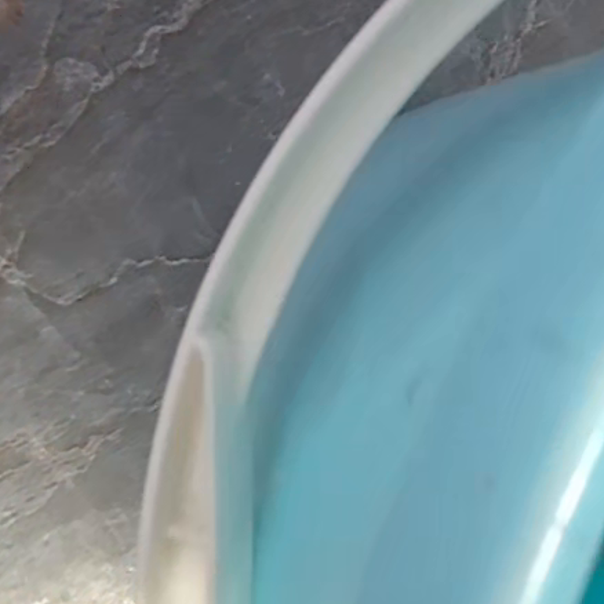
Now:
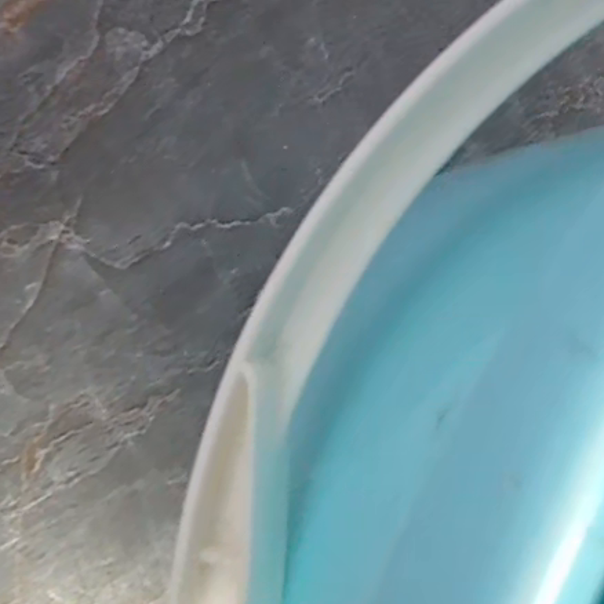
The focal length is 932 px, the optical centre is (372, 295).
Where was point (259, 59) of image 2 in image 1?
[213, 95]
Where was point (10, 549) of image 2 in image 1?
out of view
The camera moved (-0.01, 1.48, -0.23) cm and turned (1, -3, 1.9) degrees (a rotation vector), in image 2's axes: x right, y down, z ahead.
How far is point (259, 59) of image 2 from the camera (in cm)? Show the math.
In image 1: (213, 95)
Lens distortion: small, but non-square pixels can throw off triangulation
Depth: about 24.5 cm
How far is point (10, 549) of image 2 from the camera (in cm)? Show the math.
In image 1: out of view, so can't triangulate
Depth: about 23.2 cm
